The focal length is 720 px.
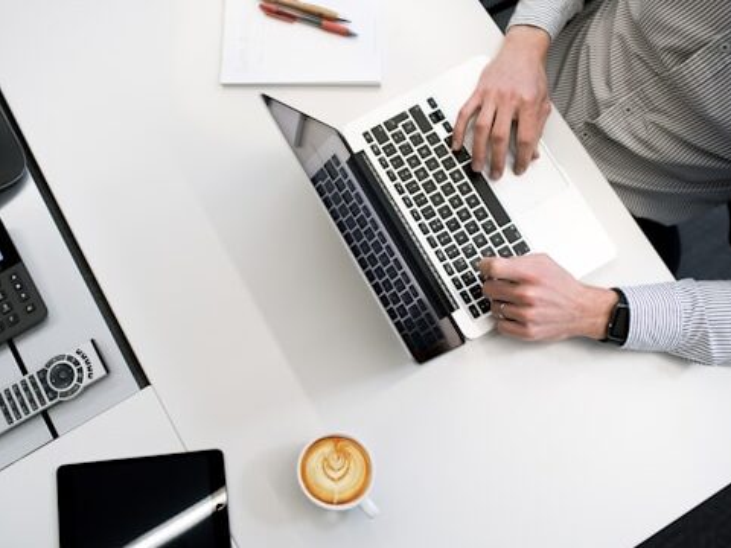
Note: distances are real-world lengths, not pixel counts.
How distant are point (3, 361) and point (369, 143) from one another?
523 mm

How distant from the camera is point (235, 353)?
856 mm

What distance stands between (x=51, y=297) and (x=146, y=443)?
22 cm

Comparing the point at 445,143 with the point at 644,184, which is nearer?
the point at 445,143

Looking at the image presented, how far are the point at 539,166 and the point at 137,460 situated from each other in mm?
603

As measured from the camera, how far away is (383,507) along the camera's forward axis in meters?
0.82

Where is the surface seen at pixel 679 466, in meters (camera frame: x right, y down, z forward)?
(0.37, 0.22, 0.85)

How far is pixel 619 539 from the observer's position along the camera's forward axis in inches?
32.6

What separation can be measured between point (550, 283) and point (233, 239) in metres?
0.39

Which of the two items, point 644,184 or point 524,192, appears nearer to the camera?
point 524,192

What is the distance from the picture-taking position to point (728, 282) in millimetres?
914

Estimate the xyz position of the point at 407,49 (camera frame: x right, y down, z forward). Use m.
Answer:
(0.06, -0.30, 0.95)

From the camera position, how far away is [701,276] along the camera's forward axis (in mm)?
1626

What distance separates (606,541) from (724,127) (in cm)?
54

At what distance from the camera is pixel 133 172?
907 mm

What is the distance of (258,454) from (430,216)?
1.14 ft

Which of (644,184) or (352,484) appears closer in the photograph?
(352,484)

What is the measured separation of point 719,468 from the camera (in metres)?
0.85

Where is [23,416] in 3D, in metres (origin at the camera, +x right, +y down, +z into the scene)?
(-0.40, 0.17, 0.83)

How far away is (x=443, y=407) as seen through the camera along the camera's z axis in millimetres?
854

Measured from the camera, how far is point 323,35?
3.10ft
